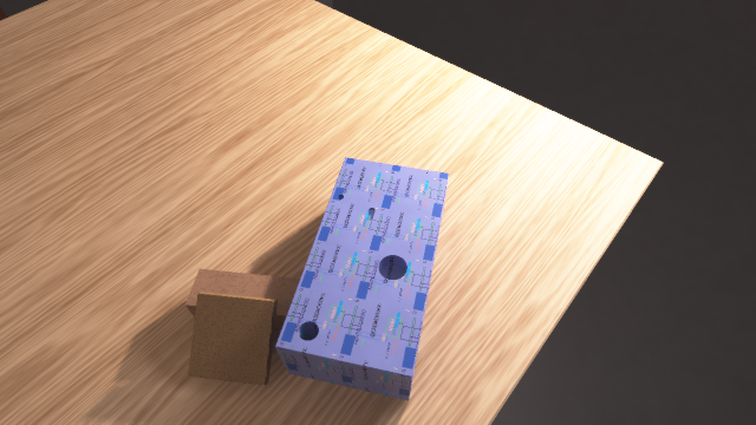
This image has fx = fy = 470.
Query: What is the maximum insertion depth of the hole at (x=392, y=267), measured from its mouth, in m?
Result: ~0.016 m.
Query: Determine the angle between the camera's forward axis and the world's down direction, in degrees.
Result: ~37 degrees.
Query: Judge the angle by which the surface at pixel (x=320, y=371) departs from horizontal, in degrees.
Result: ~90 degrees.
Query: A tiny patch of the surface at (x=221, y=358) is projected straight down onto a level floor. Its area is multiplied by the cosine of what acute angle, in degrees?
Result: ~32 degrees.
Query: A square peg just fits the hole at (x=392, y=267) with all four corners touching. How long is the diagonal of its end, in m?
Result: ~0.026 m.
